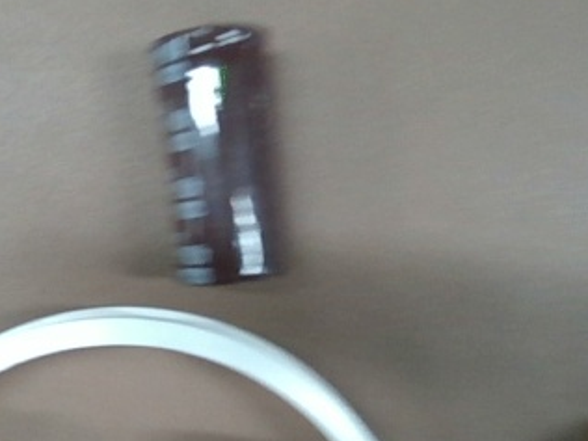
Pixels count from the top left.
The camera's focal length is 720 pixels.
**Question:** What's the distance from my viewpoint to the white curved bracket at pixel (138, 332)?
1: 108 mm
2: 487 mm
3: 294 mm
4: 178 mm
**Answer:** 4

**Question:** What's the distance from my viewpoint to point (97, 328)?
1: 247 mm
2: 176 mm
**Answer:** 2

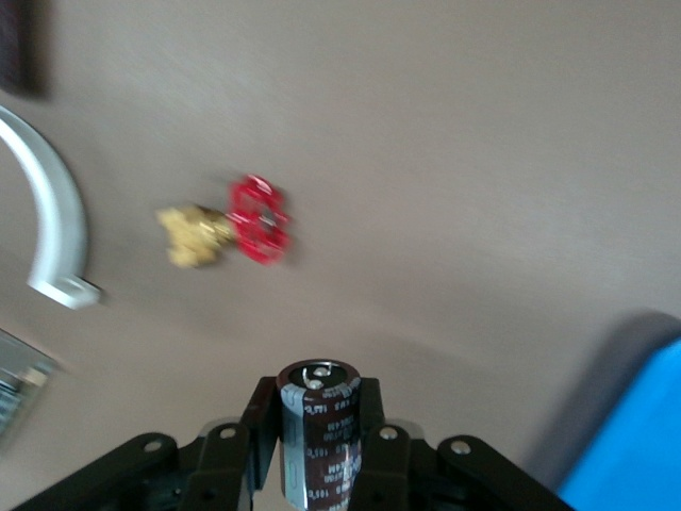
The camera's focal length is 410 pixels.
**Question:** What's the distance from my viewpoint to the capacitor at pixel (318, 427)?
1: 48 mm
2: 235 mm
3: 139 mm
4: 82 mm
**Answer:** 3

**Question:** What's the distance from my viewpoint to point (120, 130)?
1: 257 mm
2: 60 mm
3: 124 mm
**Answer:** 1

